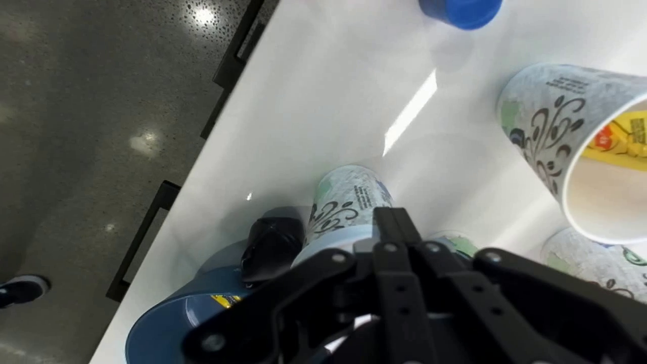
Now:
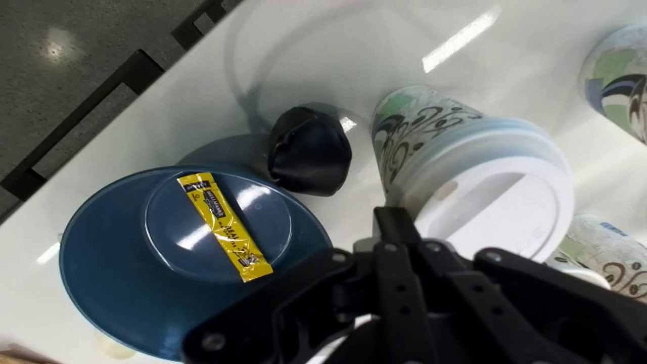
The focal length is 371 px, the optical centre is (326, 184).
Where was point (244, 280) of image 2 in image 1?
hidden
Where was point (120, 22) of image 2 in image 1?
[177, 118]
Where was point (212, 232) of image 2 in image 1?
hidden
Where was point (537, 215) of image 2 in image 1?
hidden
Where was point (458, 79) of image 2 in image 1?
[383, 158]
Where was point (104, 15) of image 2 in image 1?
[164, 116]
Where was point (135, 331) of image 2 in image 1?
out of view
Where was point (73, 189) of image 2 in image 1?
[136, 307]
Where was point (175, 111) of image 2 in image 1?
[180, 242]
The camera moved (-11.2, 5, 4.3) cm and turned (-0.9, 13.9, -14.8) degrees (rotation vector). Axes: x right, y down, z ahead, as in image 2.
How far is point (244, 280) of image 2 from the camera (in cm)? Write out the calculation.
Match in image 1: hidden, so can't triangulate
Estimated depth ≈ 31.4 cm
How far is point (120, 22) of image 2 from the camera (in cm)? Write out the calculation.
Match in image 1: (177, 118)
Lens distortion: small
Without the rotation = (177, 118) rotated by (0.9, -13.9, 14.8) degrees = (86, 49)
Disparity in x = 86 − 120 = -34 px
Pixels from centre = 86 − 326 = -240 px
Depth = (focal length × move right − pixels from centre × move ahead) / disparity = (371 × (-11.2) − (-240) × 4.3) / (-34) = (-4155.2 − (-1032)) / (-34) = -3123.2 / (-34) = 91.9 cm
